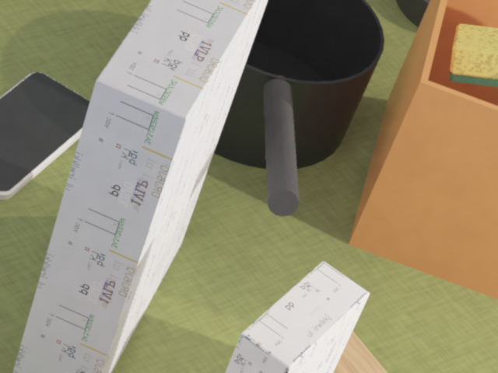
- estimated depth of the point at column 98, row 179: 1.1 m
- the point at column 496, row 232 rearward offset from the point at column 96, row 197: 0.3 m
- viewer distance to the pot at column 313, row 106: 1.4 m
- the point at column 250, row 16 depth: 1.1 m
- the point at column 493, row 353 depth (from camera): 1.3 m
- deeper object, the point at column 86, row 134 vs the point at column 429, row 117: the point at column 429, row 117
